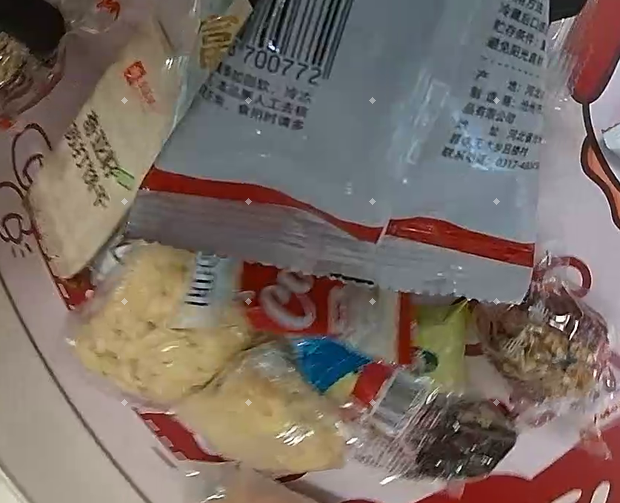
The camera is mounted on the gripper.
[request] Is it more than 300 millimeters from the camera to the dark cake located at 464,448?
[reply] no
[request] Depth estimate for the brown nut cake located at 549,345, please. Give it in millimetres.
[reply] 154 millimeters
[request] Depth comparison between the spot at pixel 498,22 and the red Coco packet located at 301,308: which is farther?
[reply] the red Coco packet located at 301,308
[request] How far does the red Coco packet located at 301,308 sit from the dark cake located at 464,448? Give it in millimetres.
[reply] 115 millimeters
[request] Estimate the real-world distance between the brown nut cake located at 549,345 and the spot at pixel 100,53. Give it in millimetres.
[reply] 232 millimeters
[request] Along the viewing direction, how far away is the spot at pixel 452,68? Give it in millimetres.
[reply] 68 millimeters
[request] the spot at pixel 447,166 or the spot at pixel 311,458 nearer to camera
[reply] the spot at pixel 447,166
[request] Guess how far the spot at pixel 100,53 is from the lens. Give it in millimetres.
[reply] 187 millimeters
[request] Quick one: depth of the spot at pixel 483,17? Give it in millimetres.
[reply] 65 millimeters
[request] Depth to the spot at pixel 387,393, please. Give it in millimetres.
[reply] 183 millimeters
